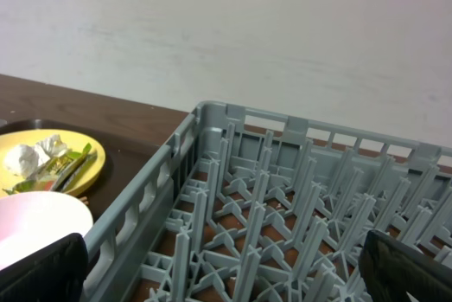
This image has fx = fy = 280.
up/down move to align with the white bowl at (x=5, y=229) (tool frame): Down 0.107 m.
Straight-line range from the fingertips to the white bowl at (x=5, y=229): 0.273 m.
